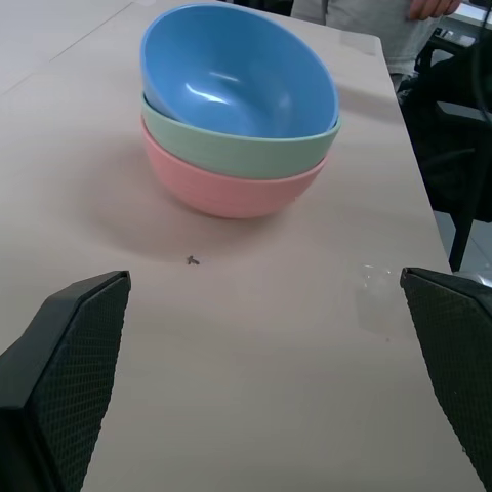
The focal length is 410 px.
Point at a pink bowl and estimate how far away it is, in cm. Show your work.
Location: (230, 192)
Opposite edges: (149, 160), (302, 193)
Apparent size = sqrt((302 - 149)^2 + (193 - 160)^2) = 157 px
True size: about 10.0 cm
Depth = focal length * true size / apparent size = 410 * 10.0 / 157 = 26.1 cm
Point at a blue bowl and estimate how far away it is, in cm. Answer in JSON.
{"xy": [232, 75], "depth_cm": 32.8}
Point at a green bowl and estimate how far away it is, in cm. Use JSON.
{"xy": [240, 149], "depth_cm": 22.0}
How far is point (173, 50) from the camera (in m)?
0.292
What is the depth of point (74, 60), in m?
0.446
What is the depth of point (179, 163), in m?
0.237
